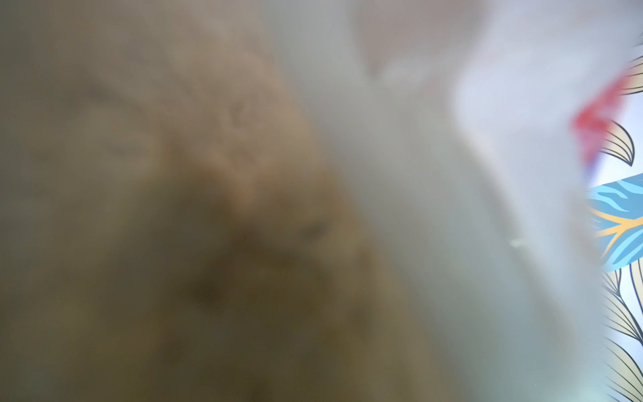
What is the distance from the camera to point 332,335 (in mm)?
78

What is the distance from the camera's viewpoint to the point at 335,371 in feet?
0.203

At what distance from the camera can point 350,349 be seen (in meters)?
0.078

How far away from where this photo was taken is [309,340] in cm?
7.1

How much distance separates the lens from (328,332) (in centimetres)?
7.7

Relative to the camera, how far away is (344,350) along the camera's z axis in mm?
73

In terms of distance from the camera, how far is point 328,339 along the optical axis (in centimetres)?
7.2
